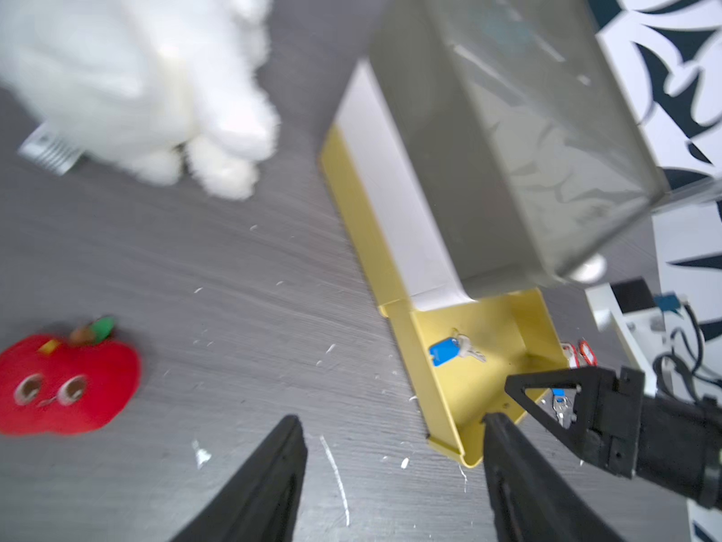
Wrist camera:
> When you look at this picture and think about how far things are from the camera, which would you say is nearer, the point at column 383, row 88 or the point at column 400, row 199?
The point at column 383, row 88
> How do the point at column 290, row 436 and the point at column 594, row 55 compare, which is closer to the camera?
The point at column 290, row 436
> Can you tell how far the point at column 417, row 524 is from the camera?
About 31.4 cm
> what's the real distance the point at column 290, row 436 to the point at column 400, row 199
About 19.9 cm
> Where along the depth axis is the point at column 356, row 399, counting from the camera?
About 31.6 cm
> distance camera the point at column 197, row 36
About 21.3 cm
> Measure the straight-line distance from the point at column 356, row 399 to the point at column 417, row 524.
About 13.5 cm
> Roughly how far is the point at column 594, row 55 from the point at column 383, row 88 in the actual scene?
About 19.3 cm
